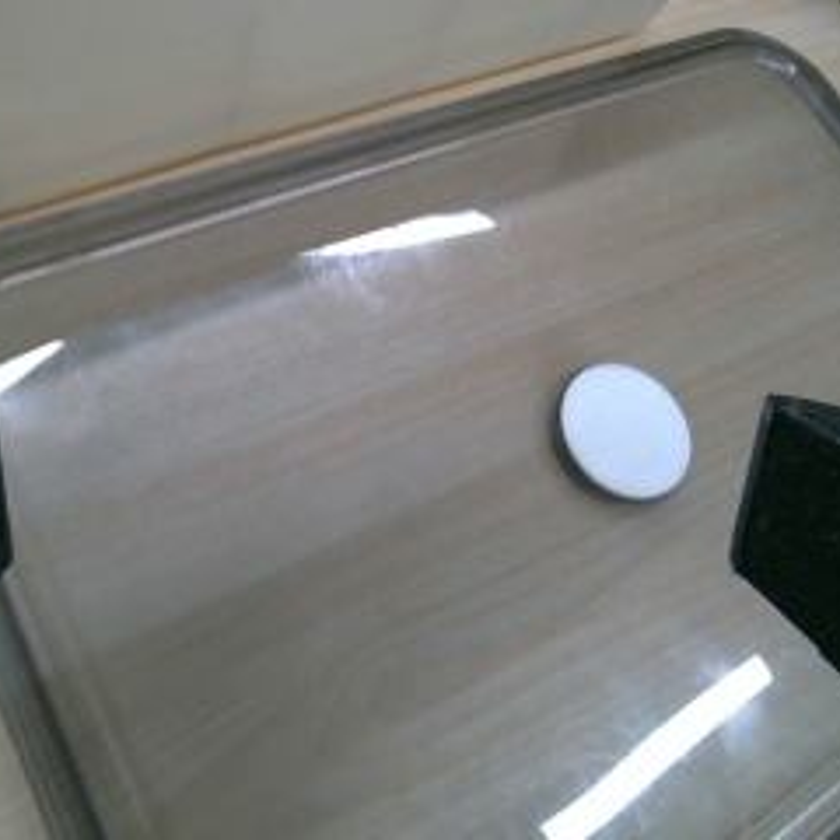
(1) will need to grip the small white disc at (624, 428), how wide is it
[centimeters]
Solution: It measures about 3.6 cm.
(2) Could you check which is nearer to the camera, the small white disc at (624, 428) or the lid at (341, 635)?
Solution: That's the lid.
